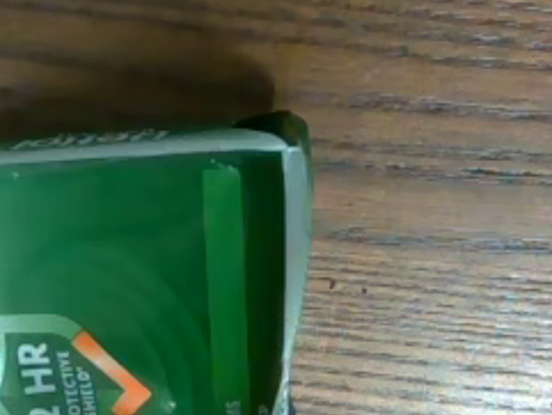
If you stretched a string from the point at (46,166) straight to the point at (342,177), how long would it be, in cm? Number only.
4.7
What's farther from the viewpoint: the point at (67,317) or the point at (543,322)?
point at (543,322)
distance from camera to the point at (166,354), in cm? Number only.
9.0
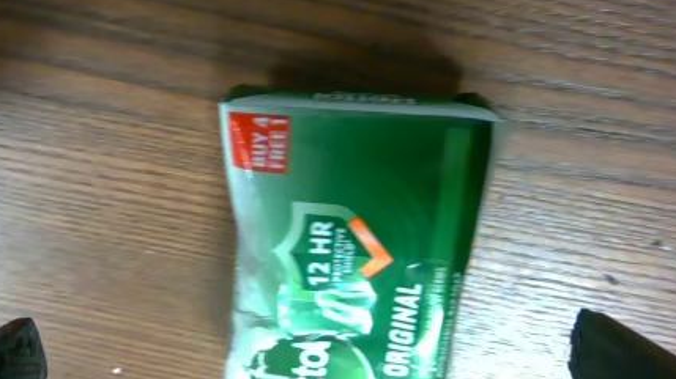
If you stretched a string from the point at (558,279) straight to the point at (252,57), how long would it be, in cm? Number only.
9.7
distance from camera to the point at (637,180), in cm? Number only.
13.0
